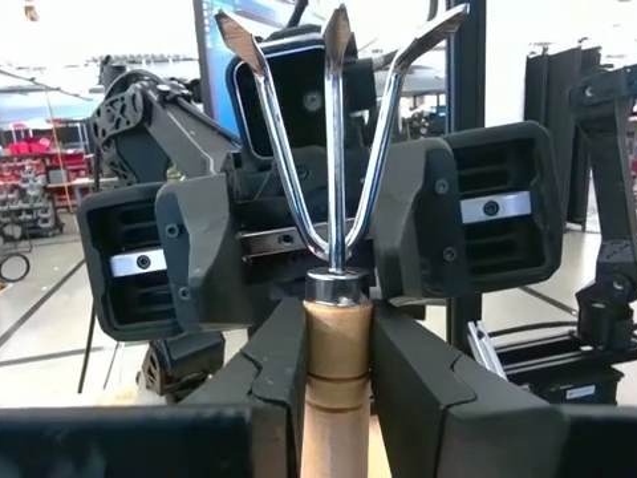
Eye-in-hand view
Which is farther away in this picture, the fork @ <337, 351> or the spot at pixel <29, 114>?
Answer: spot at pixel <29, 114>
depth check: the spot at pixel <340, 360> vs the spot at pixel <207, 393>, which is farther
Answer: spot at pixel <340, 360>
What's the z-distance of the spot at pixel <145, 324> from the camera? (in cm)
Answer: 17.5
Which of the two, the spot at pixel <73, 291> or the spot at pixel <435, 242>, is further from the camera?
Answer: spot at pixel <73, 291>
how far away is the spot at pixel <82, 92> from the camera in this shot
(in cm)
Answer: 487.5
